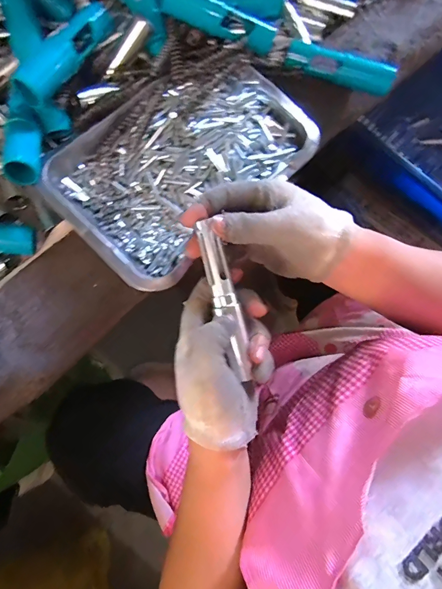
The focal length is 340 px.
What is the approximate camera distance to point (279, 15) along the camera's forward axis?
1.284 feet

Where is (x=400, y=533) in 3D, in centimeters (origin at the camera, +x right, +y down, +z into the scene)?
(9.7, 13.0, 18.7)

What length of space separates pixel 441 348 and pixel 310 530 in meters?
0.164

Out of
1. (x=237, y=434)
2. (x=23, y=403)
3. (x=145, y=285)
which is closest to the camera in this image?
(x=237, y=434)

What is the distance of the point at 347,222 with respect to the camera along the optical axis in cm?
26.8

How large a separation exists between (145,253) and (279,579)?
0.896 feet

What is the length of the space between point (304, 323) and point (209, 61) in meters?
0.368

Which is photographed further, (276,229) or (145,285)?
(145,285)

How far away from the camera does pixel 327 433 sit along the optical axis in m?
0.257

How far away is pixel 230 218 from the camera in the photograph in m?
0.256

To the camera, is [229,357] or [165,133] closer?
[229,357]

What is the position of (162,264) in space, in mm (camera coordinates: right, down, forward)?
(-58, -29, 336)

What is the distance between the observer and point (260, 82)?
36.8 centimetres

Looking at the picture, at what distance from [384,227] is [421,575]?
0.722 metres

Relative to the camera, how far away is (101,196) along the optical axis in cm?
35.2

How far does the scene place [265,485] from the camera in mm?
266

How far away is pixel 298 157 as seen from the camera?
35.6 cm

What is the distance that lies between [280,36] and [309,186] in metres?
0.425

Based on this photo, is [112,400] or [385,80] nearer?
[385,80]

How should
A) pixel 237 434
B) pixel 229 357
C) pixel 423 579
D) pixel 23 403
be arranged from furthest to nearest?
1. pixel 23 403
2. pixel 229 357
3. pixel 237 434
4. pixel 423 579

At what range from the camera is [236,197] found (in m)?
0.269

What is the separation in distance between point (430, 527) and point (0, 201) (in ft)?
1.513

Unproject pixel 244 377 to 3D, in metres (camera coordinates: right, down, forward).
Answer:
(0.018, 0.065, 0.268)
